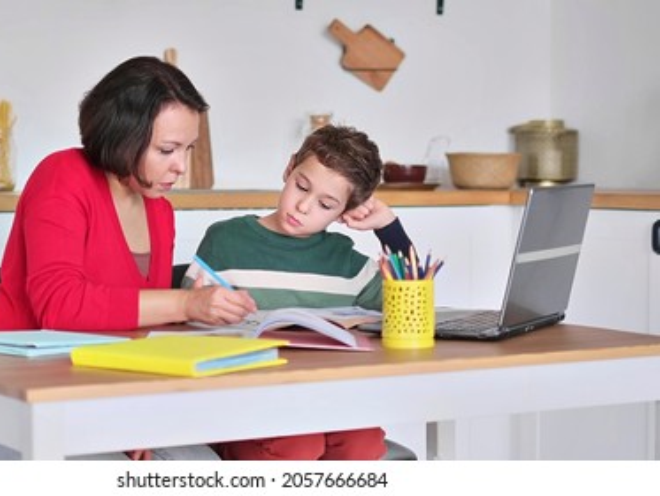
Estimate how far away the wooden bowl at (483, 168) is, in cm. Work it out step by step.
Opposite edges: (448, 170), (518, 170)
True size: about 20.2 cm
Size in the image = 518 - 448 = 70 px
Focal length: about 2180 px
Depth = focal length * true size / size in the image = 2180 * 20.2 / 70 = 629.1 cm
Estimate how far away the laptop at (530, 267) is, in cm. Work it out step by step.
Opposite edges: (592, 185), (474, 339)
True size: about 29.4 cm
Size in the image = sqrt((592 - 474)^2 + (339 - 185)^2) = 194 px
Depth = focal length * true size / size in the image = 2180 * 29.4 / 194 = 330.4 cm
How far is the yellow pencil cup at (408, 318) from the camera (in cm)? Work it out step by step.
Opposite edges: (408, 280), (408, 350)
True size: about 9.9 cm
Size in the image = 350 - 280 = 70 px
Depth = focal length * true size / size in the image = 2180 * 9.9 / 70 = 308.3 cm
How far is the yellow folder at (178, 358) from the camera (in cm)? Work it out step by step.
Opposite edges: (69, 358), (285, 359)
True size: about 26.4 cm
Size in the image = sqrt((285 - 69)^2 + (359 - 358)^2) = 216 px
Depth = focal length * true size / size in the image = 2180 * 26.4 / 216 = 266.4 cm
